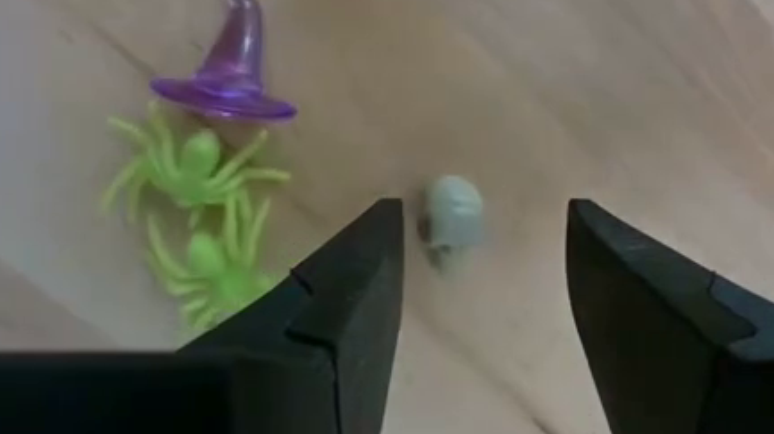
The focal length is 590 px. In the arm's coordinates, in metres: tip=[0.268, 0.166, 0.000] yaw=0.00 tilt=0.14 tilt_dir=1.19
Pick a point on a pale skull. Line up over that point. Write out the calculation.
Pale skull: at (453, 217)
Going straight down, the gripper lands at: (493, 218)
Gap right in the image ≈ -0.009 m
Gap up in the image ≈ 0.001 m
Image right, in the arm's axes = (cos(yaw), sin(yaw)) = (cos(0.00), sin(0.00)) = (1.000, 0.000)
Image up, in the arm's axes = (-sin(yaw), cos(yaw)) = (0.000, 1.000)
Move = gap right * image right + gap up * image up = -0.009 * (1.000, 0.000) + 0.001 * (0.000, 1.000) = (-0.009, 0.001) m
Target = tip + move = (0.268, 0.166) + (-0.009, 0.001) = (0.259, 0.167) m
Distance to move = sqrt((-0.009)^2 + 0.001^2) = 0.009 m
Lined up already (within 0.02 m)? 0.009 < 0.02, so yes
